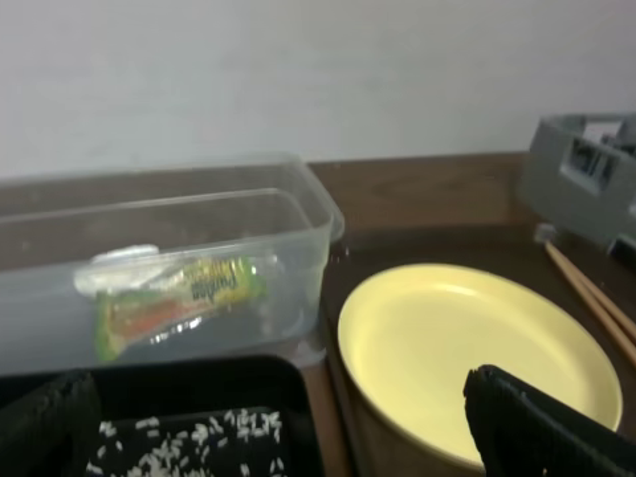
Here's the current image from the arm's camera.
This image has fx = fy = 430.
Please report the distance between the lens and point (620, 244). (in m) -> About 0.437 m.
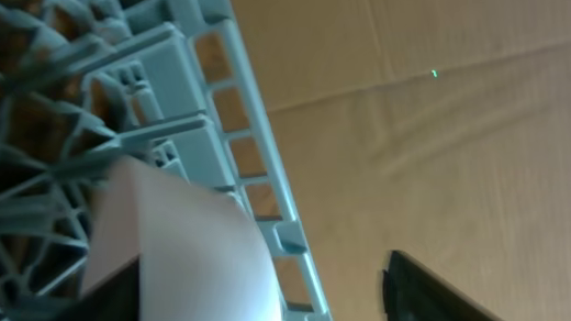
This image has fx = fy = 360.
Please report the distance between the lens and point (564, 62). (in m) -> About 0.306 m.
